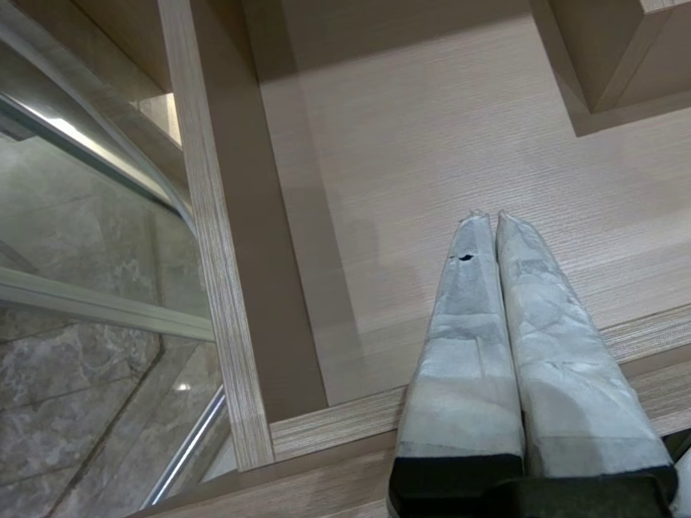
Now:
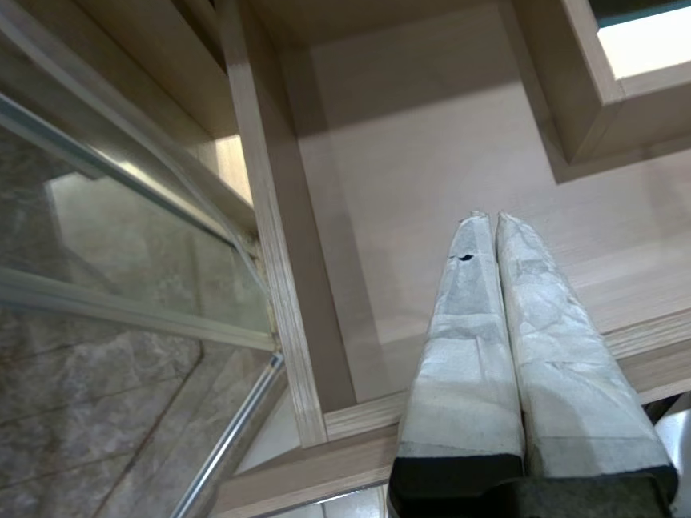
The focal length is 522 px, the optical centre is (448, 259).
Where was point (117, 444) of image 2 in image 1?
[60, 455]
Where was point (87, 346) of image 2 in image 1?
[29, 341]
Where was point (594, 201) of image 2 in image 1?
[624, 157]
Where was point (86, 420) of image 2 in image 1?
[25, 427]
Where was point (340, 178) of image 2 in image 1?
[311, 129]
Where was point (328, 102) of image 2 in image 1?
[297, 39]
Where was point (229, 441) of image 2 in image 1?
[189, 451]
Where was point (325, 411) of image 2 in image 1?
[271, 419]
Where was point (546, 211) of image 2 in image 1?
[565, 169]
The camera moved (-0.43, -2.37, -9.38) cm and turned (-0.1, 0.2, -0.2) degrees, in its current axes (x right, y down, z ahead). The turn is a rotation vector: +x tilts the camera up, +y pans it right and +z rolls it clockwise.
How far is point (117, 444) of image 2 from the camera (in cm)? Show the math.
Match in image 1: (60, 455)
Lens distortion: small
Without the rotation = (60, 455) rotated by (0.1, -0.2, 0.2) degrees = (57, 453)
Shift in x = 57 - 117 = -60 px
Pixels from centre = 57 - 448 = -391 px
Depth = (focal length * move right - pixels from centre * move ahead) / shift = (522 * (-0.43) - (-391) * (-9.38)) / (-60) = (-224.46 - 3667.58) / (-60) = -3892.04 / (-60) = 64.9 cm
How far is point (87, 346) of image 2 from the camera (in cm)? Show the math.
Match in image 1: (29, 341)
Lens distortion: small
Without the rotation = (29, 341) rotated by (0.1, -0.2, 0.2) degrees = (26, 339)
Shift in x = 26 - 87 = -61 px
Pixels from centre = 26 - 448 = -422 px
Depth = (focal length * move right - pixels from centre * move ahead) / shift = (522 * (-0.43) - (-422) * (-9.38)) / (-61) = (-224.46 - 3958.36) / (-61) = -4182.82 / (-61) = 68.6 cm
